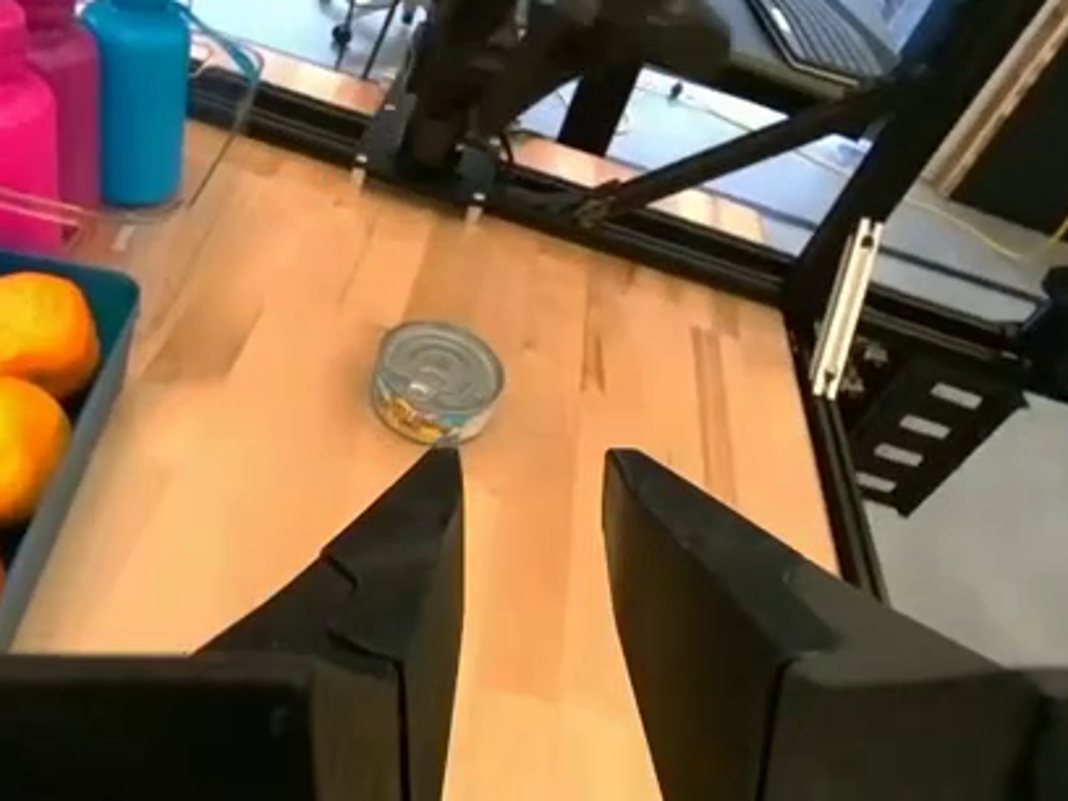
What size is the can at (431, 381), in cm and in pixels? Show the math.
Actual size ≈ 8.2 cm
Edges: (377, 354), (489, 410)
Size in pixels = √((489 - 377)² + (410 - 354)²) = 125 px
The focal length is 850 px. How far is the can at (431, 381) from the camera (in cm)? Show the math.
Depth = focal length · actual size / size in pixels = 850 · 8.2 / 125 = 55.8 cm
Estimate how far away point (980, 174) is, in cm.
363.8
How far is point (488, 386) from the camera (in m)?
0.56
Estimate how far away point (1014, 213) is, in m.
3.69
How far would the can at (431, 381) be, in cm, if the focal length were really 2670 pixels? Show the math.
Depth = focal length · actual size / size in pixels = 2670 · 8.2 / 125 = 175.2 cm
